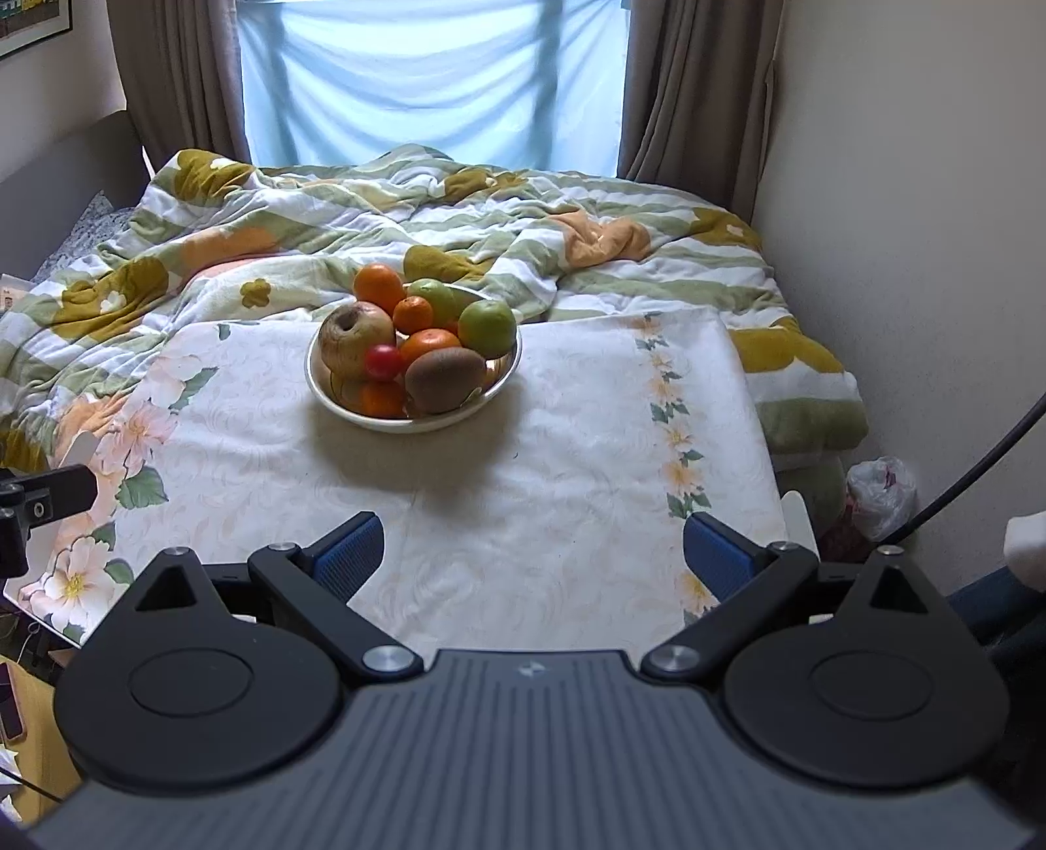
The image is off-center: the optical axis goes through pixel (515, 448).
How many centimetres is the kiwi from the camera along each axis? The axes are x right, y up, z backward; give signed x, y, z. (-6.3, 1.7, -35.2)
